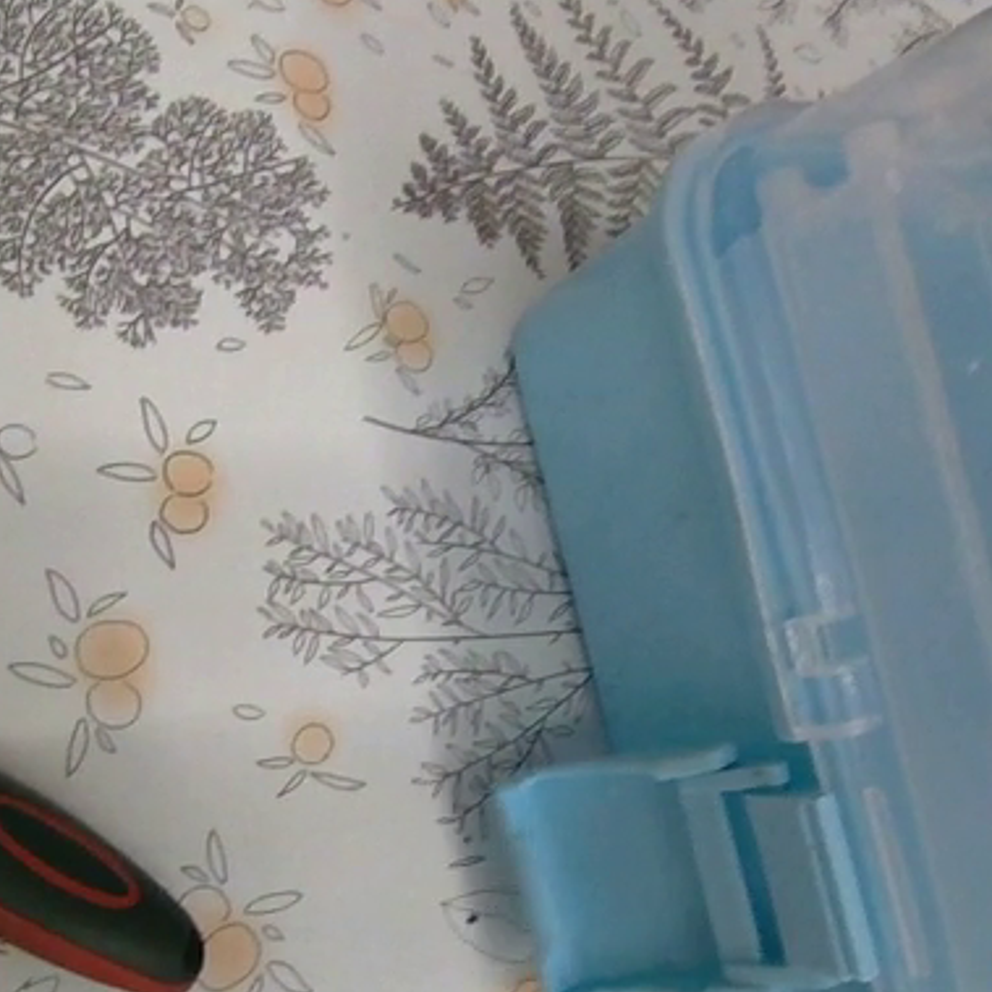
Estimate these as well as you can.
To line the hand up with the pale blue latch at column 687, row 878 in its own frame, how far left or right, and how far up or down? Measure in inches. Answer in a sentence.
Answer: The gripper should go 1.6 in to the right and 3.0 in down.
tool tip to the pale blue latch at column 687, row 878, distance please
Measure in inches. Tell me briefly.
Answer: Roughly 4.8 in.
